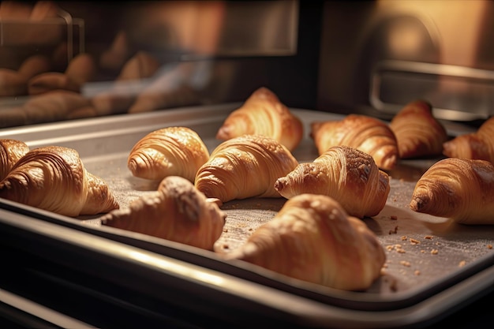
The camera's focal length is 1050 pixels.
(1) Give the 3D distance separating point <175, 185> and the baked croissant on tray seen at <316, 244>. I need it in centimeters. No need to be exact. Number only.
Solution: 14
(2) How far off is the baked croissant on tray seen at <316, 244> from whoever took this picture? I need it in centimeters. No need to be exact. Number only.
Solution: 81
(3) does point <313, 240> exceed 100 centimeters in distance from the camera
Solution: no
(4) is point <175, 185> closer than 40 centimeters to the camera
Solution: no
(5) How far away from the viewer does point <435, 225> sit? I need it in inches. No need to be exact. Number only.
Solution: 41
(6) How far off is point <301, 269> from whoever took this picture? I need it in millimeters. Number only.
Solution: 809
